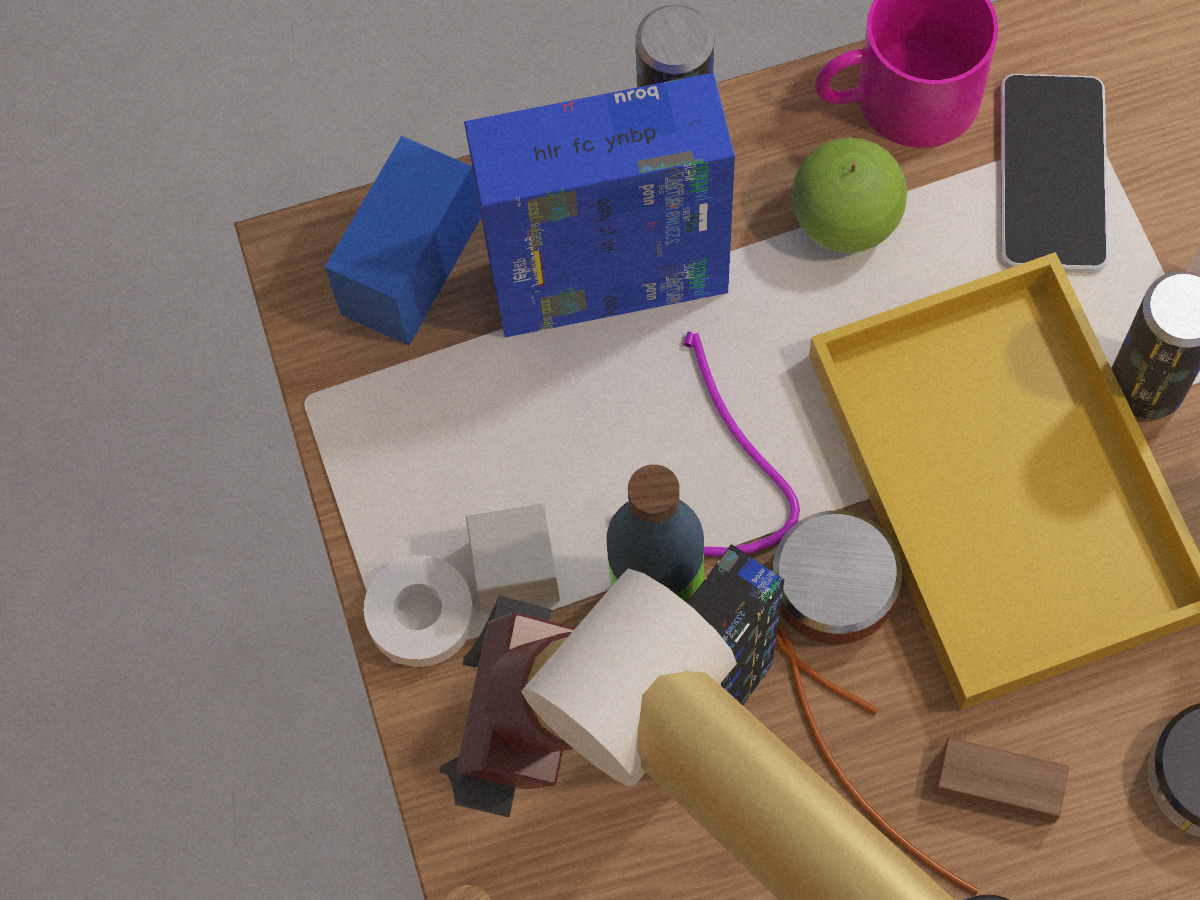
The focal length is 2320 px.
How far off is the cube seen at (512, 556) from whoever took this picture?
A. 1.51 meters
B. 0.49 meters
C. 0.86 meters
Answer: A
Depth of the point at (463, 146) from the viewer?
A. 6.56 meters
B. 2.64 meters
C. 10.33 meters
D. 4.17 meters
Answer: B
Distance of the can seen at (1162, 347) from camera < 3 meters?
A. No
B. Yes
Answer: B
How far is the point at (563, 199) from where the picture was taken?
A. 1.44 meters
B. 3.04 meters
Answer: A
